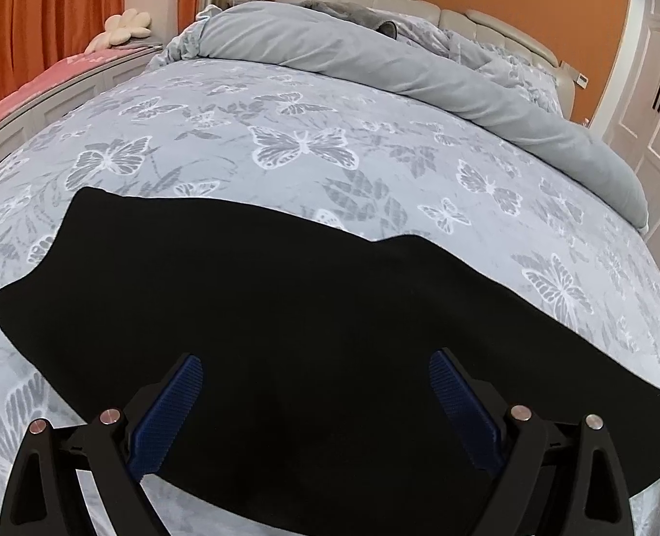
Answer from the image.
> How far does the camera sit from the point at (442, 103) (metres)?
The depth is 0.688 metres.
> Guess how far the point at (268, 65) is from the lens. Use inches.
I'd estimate 28.9 inches.
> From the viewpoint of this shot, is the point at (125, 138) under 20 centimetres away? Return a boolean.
False
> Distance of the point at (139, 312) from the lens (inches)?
Close to 6.8 inches.
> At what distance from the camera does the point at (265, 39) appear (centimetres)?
It's about 69.8 centimetres away.
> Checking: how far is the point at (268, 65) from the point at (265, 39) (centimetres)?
It's about 9.1 centimetres.
